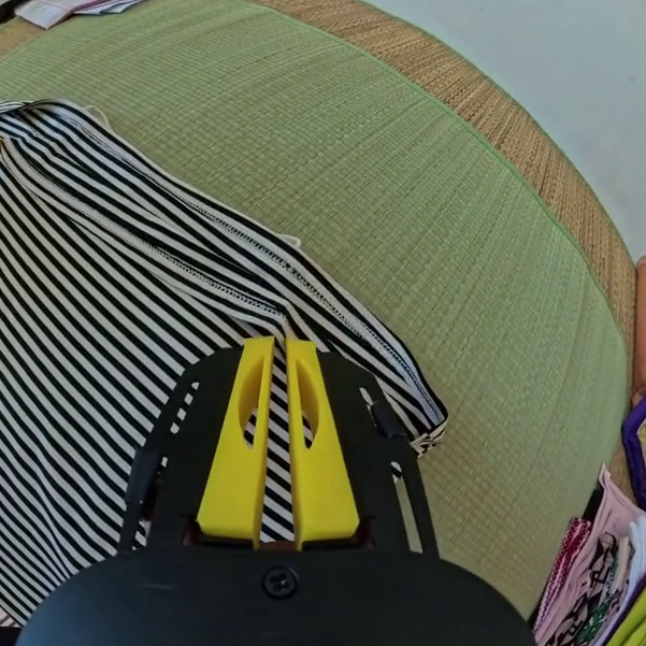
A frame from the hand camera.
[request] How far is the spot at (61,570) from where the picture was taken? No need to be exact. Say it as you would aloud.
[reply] twelve centimetres
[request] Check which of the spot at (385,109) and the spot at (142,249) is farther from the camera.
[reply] the spot at (385,109)
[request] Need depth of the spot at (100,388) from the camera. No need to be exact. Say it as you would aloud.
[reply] seventeen centimetres
